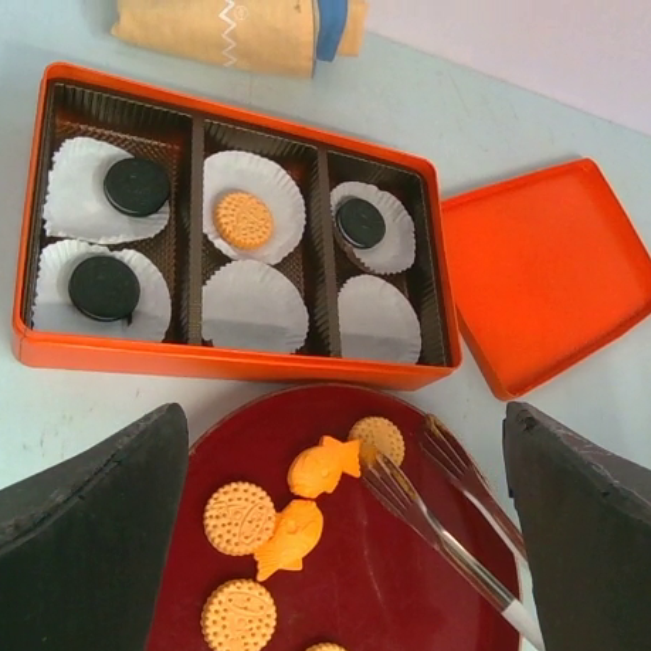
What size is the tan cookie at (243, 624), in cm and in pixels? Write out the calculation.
Real size: about 4.9 cm
Opposite edges: (212, 592), (264, 645)
Apparent size = sqrt((264 - 212)^2 + (645 - 592)^2) = 74 px
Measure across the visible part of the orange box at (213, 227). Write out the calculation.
Real size: about 32.1 cm
Opposite edges: (24, 213), (443, 245)
Apparent size = sqrt((443 - 24)^2 + (245 - 213)^2) = 420 px
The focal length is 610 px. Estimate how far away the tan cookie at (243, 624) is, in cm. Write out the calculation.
Depth = focal length * real size / apparent size = 610 * 4.9 / 74 = 40.4 cm
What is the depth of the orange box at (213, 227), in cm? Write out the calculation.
Depth = focal length * real size / apparent size = 610 * 32.1 / 420 = 46.6 cm
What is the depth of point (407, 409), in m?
0.490
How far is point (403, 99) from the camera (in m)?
0.642
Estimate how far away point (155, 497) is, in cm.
12.2
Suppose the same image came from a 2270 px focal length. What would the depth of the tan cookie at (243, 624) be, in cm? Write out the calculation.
Depth = focal length * real size / apparent size = 2270 * 4.9 / 74 = 150.3 cm
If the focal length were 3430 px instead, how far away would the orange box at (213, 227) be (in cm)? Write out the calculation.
Depth = focal length * real size / apparent size = 3430 * 32.1 / 420 = 262.1 cm
